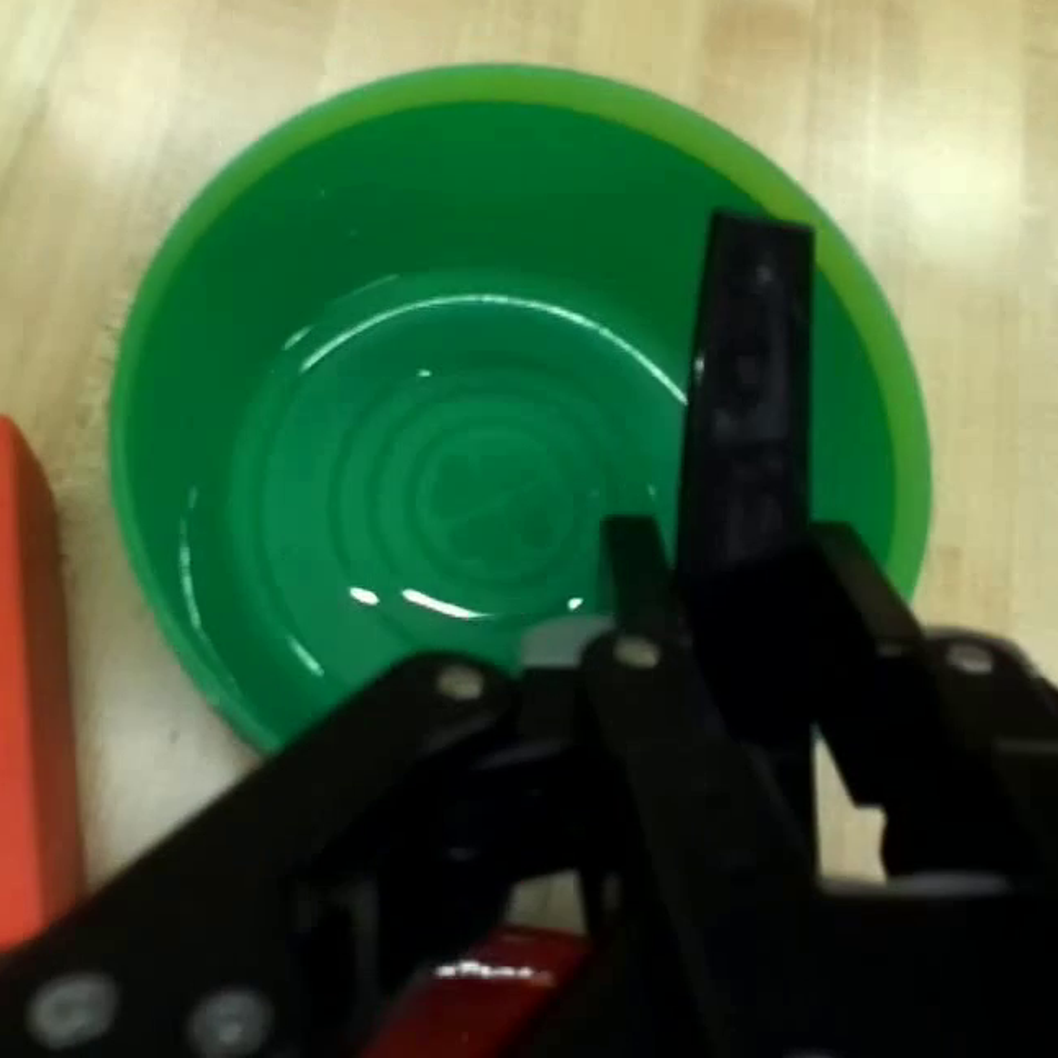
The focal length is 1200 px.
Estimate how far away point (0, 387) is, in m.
0.223
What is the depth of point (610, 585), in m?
0.149
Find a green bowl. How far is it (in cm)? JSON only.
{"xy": [400, 380], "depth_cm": 22.2}
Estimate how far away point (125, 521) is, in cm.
16.3
